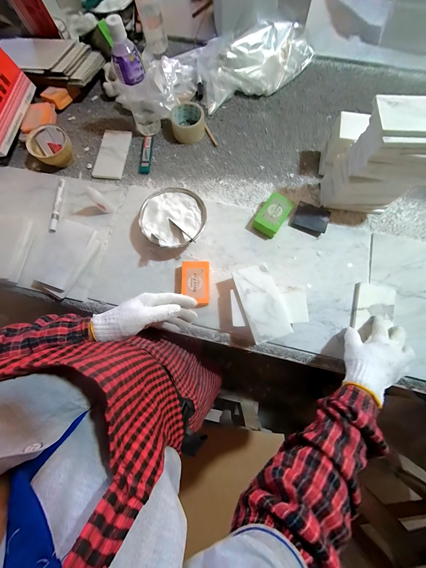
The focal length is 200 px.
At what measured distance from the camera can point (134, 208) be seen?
1.685 feet

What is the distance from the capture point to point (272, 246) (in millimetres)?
476

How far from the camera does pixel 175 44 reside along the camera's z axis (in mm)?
627

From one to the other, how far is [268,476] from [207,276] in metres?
0.32

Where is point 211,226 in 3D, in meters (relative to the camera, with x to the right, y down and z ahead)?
(-0.003, -0.141, 0.492)

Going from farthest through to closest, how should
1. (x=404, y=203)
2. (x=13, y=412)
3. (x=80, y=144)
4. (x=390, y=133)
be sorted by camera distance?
(x=80, y=144)
(x=404, y=203)
(x=390, y=133)
(x=13, y=412)

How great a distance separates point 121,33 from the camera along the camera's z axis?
1.253 feet

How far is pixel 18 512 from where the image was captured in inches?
4.85

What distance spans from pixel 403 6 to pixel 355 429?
41.94 inches

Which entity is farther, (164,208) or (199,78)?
(199,78)

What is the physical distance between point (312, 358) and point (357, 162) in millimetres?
397

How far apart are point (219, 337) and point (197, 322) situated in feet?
0.19

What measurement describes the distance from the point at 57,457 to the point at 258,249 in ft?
1.47

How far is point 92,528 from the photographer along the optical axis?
0.423 feet

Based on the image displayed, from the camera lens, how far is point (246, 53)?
1.825 feet

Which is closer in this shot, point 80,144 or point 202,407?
point 202,407

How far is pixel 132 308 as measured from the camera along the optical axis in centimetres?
31.0

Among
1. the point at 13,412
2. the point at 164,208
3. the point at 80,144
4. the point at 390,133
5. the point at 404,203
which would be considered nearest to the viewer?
the point at 13,412

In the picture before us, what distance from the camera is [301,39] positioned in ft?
1.83

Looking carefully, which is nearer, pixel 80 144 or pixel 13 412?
pixel 13 412

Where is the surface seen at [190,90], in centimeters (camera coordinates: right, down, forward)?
(-6.7, -57.2, 59.5)

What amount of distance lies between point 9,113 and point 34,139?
0.330 feet

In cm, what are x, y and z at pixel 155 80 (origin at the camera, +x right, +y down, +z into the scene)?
(-15.5, -54.7, 54.0)
